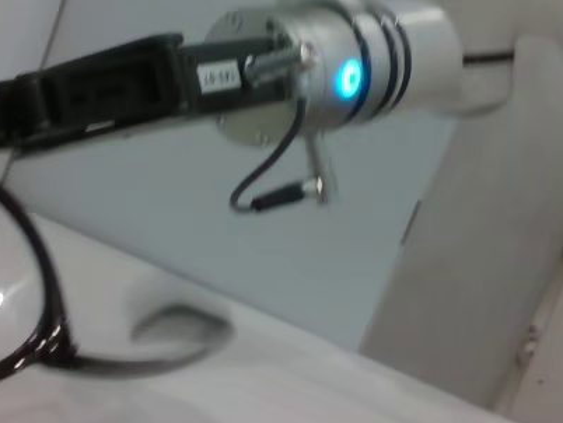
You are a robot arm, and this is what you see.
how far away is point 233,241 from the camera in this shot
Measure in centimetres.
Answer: 79.5 cm.
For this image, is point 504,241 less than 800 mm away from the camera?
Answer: Nope.
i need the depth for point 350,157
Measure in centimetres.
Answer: 76.8 cm.
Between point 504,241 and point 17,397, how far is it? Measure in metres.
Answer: 1.457 m.
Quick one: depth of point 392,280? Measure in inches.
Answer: 31.7 in.
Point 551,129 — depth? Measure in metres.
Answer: 1.722 m.
